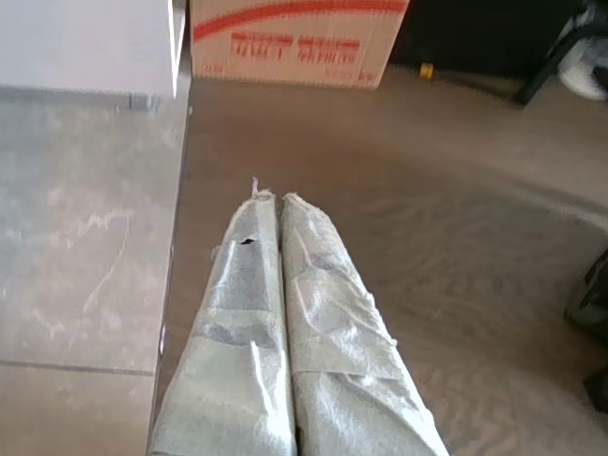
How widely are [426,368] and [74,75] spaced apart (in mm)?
597

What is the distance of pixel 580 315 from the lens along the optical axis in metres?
0.83

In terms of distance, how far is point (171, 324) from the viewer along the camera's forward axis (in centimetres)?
76.0

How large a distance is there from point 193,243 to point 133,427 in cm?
26.3

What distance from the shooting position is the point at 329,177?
91.9cm

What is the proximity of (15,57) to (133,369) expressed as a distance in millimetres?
428

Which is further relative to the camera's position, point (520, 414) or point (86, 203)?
point (86, 203)

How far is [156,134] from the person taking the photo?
91.7 centimetres

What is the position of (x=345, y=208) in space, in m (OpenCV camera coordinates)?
(0.056, -0.028, 0.895)

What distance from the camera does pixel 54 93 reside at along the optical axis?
3.038 feet

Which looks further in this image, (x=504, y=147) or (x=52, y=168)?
(x=504, y=147)

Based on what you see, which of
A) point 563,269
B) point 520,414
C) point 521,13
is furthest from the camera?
point 521,13

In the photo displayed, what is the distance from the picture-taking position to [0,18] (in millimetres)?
688

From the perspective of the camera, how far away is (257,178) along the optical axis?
0.91 meters

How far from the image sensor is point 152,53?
0.75 metres

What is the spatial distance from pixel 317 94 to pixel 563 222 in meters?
0.42

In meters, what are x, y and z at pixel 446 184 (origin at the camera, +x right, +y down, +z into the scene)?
(0.209, -0.064, 0.942)

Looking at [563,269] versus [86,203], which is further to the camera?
[563,269]

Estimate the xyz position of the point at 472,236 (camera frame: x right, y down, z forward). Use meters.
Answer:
(0.235, 0.013, 0.900)

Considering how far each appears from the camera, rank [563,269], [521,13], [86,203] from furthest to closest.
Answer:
[521,13] > [563,269] > [86,203]

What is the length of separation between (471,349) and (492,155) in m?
0.33

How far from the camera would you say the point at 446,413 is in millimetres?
761

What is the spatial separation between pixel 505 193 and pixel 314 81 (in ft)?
1.12
